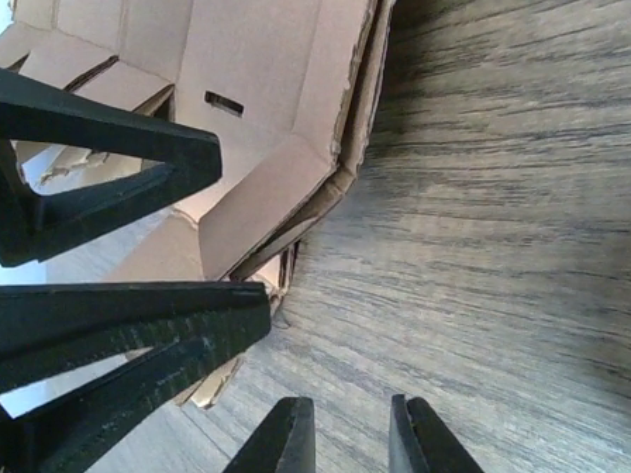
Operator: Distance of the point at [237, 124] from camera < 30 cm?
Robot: yes
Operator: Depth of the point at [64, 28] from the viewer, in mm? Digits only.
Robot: 310
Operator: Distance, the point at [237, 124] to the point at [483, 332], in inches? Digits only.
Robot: 5.2
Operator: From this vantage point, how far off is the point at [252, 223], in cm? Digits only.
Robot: 14.2
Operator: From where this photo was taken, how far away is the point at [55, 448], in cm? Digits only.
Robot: 12.3
